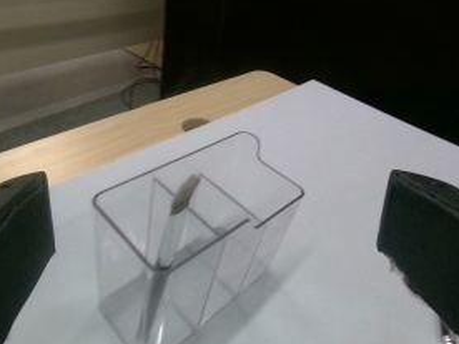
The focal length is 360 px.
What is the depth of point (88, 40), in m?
1.54
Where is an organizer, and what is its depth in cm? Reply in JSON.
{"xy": [158, 299], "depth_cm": 17.3}
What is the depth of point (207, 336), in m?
0.24
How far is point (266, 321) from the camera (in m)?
0.26
